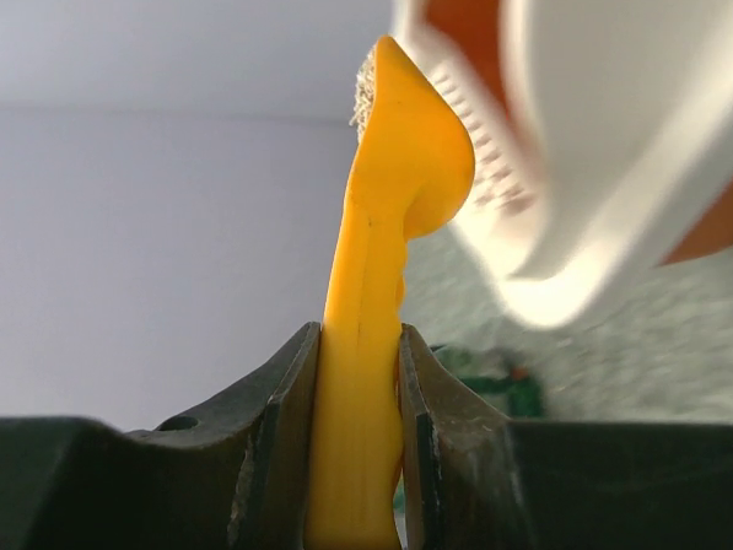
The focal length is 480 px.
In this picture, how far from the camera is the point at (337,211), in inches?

36.8 inches

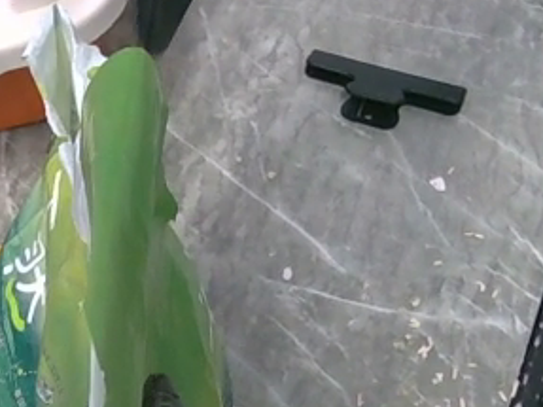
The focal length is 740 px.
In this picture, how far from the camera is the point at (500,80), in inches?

19.6 inches

